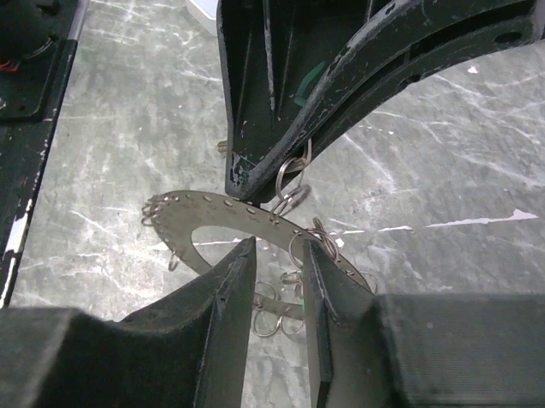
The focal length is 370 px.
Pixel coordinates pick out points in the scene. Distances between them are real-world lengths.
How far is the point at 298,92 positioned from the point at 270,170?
0.031m

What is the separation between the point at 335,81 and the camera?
0.381 ft

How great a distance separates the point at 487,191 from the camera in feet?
1.060

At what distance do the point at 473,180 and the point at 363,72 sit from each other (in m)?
0.263

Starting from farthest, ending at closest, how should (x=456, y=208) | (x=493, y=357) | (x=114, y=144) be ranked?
(x=114, y=144) > (x=456, y=208) > (x=493, y=357)

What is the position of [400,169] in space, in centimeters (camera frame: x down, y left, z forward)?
(-3.2, -11.8, 33.6)

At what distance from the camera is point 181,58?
0.409 meters

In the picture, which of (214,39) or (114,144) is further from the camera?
(214,39)

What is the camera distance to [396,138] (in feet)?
1.155

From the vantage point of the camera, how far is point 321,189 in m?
0.328

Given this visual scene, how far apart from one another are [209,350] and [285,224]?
0.085 m

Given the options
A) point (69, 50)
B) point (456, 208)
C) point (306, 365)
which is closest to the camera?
point (306, 365)

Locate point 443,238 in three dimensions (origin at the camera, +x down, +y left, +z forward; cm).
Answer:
(2.9, -14.3, 30.3)

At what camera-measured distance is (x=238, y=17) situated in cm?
14.1

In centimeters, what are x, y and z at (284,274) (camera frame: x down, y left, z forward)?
(5.5, -1.0, 29.2)

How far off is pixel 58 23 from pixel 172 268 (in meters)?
0.332

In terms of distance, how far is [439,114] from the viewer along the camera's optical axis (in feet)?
1.200

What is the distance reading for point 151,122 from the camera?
0.368 metres

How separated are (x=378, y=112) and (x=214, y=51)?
19.1 centimetres

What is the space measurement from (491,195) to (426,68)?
0.247 metres

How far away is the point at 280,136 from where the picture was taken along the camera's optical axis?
0.138 metres

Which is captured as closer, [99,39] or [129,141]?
[129,141]

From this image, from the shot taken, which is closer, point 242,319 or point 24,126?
point 242,319
